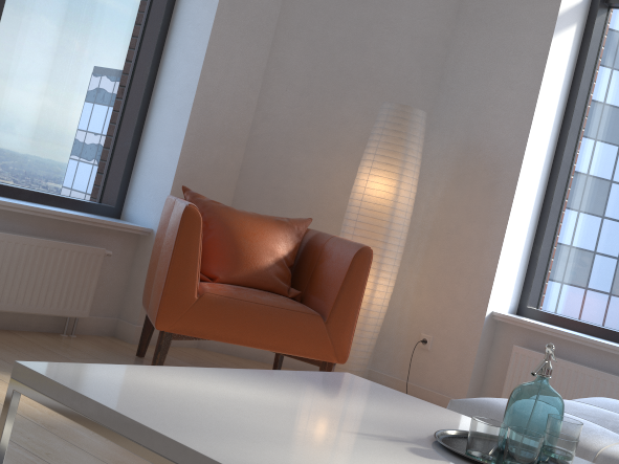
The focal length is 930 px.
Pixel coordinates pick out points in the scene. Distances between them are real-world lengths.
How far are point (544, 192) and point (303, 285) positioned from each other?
1576mm

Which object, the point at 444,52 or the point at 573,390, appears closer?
the point at 573,390

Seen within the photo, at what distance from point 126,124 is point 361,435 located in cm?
355

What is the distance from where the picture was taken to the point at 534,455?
190cm

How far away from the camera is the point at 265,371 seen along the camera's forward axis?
7.93 ft

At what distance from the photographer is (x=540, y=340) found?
4.86 metres

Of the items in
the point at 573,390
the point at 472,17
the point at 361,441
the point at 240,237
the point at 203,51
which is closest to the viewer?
the point at 361,441

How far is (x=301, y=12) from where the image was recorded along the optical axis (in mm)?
5252

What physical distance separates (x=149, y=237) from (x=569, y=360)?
228cm

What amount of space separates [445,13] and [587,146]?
112 centimetres

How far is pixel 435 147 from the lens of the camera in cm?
528

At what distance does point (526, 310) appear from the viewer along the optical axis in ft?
16.9

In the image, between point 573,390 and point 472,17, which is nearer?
point 573,390

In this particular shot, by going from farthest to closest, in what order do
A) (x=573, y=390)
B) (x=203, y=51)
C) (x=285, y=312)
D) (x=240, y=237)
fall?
(x=203, y=51)
(x=573, y=390)
(x=240, y=237)
(x=285, y=312)

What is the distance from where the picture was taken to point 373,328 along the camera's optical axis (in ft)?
15.9

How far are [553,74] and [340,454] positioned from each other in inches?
146

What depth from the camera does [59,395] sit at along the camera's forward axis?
178cm

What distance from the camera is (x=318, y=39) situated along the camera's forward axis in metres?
5.27

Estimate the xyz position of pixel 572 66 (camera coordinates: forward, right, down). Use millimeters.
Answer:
(5130, 1484, -935)

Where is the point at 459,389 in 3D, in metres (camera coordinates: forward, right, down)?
(4.96, 0.80, 0.84)

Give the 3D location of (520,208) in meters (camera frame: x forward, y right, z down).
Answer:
(4.99, 1.15, -0.13)

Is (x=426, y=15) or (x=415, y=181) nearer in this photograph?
(x=415, y=181)

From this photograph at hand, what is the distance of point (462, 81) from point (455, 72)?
0.08 meters
